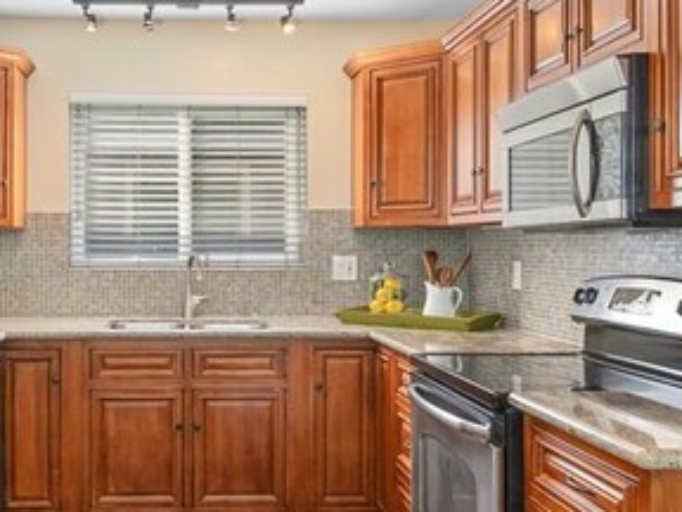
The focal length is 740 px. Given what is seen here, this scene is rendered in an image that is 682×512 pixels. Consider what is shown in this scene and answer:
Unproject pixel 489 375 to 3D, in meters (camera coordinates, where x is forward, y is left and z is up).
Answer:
(2.21, -0.40, -0.33)

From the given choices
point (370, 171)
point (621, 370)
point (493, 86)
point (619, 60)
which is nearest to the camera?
point (619, 60)

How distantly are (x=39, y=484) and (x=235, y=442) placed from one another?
85cm

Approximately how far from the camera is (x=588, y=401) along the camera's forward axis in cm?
188

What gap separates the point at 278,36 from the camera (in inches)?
149

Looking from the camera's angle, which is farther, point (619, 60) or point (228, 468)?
point (228, 468)

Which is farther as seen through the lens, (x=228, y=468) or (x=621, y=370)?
(x=228, y=468)

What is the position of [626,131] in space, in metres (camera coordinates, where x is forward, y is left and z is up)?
(1.93, -0.68, 0.31)

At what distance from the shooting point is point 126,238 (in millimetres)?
3670

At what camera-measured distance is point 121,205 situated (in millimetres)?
3666

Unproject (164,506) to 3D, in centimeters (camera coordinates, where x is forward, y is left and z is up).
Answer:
(311, 75, -106)

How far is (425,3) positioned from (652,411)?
2.42 meters

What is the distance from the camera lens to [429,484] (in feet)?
7.88

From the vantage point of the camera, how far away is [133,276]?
3662mm

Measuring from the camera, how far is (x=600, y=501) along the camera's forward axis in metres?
1.61

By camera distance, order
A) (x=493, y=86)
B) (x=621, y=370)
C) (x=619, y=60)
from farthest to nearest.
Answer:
(x=493, y=86)
(x=621, y=370)
(x=619, y=60)

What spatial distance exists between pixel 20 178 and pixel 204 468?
5.33 feet

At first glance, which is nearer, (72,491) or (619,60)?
(619,60)

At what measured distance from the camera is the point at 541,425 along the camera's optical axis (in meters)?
1.88

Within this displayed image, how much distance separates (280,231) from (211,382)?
994 mm

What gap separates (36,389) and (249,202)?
1422 mm

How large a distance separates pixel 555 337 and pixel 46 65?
269 cm

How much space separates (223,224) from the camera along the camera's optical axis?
3781 mm
